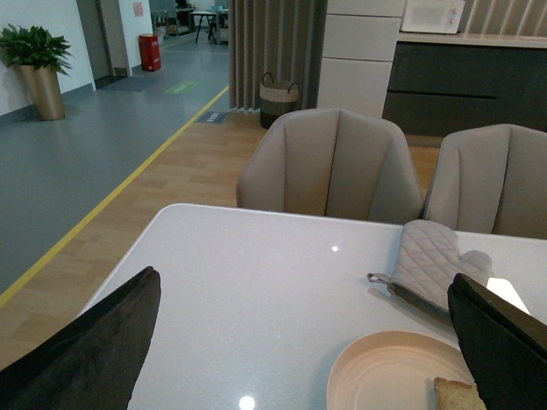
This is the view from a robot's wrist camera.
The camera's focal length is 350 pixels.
Measured from the camera, the plate at 385,370 is 452 millimetres away.
Measured from the camera, pixel 469,307 is 90 millimetres away.
Measured from the camera, pixel 476,192 is 841 millimetres away.
Measured from the camera, pixel 306,299 is 569 millimetres away.
Measured from the camera, pixel 42,399 is 57 millimetres away.
